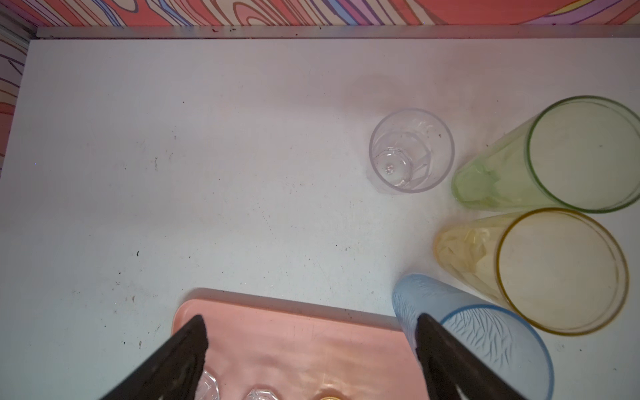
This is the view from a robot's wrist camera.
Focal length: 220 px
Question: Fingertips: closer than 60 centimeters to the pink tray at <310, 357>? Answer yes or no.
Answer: yes

